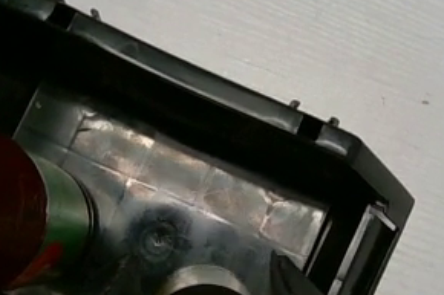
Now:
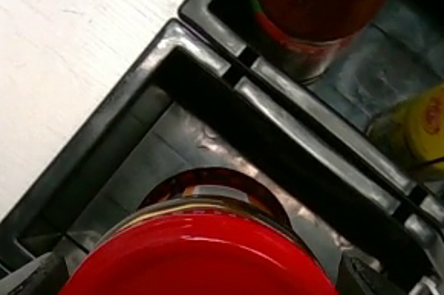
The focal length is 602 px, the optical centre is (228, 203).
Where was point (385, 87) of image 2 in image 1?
[166, 248]
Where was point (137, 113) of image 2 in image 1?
out of view
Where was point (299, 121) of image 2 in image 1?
out of view
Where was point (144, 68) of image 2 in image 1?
out of view
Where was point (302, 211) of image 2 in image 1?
out of view
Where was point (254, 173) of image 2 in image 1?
out of view
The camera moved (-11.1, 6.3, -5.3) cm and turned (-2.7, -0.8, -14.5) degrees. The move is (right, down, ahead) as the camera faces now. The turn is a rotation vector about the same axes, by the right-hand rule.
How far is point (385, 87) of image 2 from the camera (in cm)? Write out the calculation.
Match in image 1: (166, 248)
Lens distortion: small
Corrected for the turn = (166, 248) rotated by (2.7, 0.8, 14.5) degrees = (169, 204)
Parallax in x = 169 - 385 = -216 px
Pixels from centre = 169 - 228 = -59 px
Depth = (focal length * move right - pixels from centre * move ahead) / parallax = (602 * (-11.1) - (-59) * (-5.3)) / (-216) = (-6682.2 - 312.7) / (-216) = -6994.9 / (-216) = 32.4 cm
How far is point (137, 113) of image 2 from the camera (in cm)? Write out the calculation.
Match in image 1: out of view, so can't triangulate
Depth by eye ~ 26.3 cm
